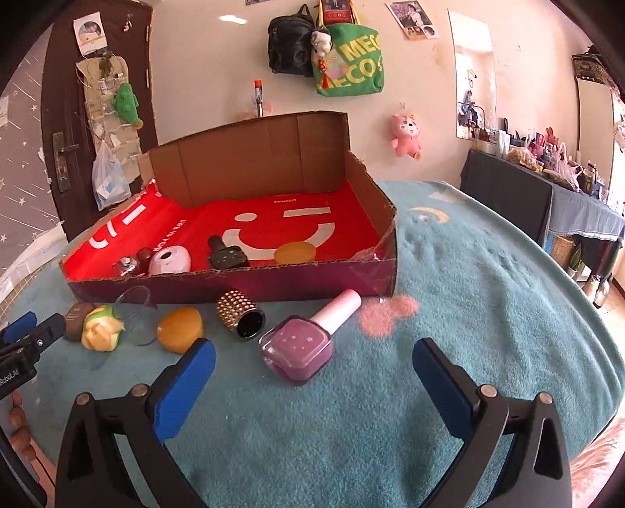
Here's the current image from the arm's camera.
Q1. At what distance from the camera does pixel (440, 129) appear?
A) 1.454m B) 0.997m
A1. B) 0.997m

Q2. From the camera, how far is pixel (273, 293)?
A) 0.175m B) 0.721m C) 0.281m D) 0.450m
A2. A) 0.175m

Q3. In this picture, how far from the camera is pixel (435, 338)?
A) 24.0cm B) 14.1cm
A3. B) 14.1cm

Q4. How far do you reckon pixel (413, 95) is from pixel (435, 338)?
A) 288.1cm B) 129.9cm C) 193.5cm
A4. B) 129.9cm

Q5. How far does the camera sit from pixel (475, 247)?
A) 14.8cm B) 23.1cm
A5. B) 23.1cm

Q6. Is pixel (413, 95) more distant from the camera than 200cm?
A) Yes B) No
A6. B) No

